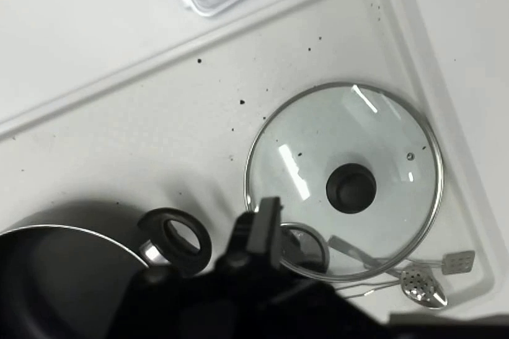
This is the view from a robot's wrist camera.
Does the lid seen at <345, 156> fall inside the left half of the frame?
No.
Which way, left or right, is the wrong direction to pan the camera to centre the lid seen at <345, 156>?
Left.
